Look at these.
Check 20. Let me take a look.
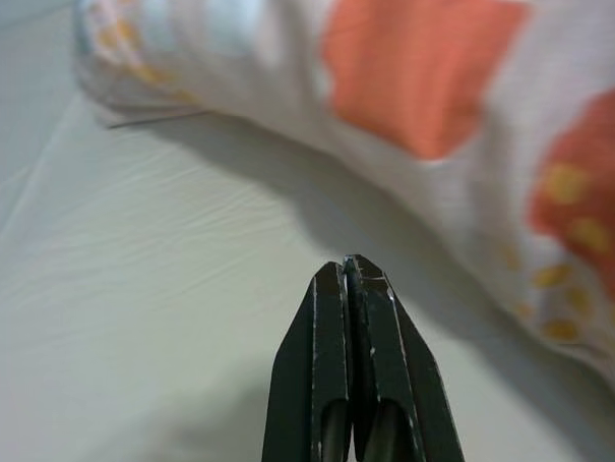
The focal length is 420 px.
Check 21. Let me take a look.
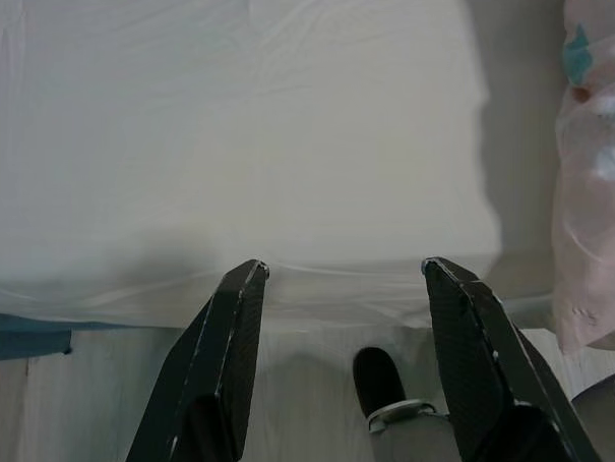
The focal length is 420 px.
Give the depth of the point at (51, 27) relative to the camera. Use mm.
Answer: approx. 338 millimeters
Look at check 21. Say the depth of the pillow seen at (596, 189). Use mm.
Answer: approx. 211 millimeters
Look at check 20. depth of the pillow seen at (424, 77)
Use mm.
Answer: approx. 123 millimeters
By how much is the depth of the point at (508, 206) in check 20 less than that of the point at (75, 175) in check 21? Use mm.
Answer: 179 millimeters
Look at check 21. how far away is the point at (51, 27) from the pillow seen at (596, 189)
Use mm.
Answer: approx. 411 millimeters
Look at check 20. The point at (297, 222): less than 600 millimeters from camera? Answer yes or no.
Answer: yes
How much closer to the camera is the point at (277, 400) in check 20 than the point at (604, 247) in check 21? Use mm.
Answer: 142 millimeters
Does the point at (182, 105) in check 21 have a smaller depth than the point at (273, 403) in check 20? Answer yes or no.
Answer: no
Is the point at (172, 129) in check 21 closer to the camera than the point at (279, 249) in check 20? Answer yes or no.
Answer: no
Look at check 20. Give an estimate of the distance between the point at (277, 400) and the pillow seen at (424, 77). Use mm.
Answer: approx. 102 millimeters
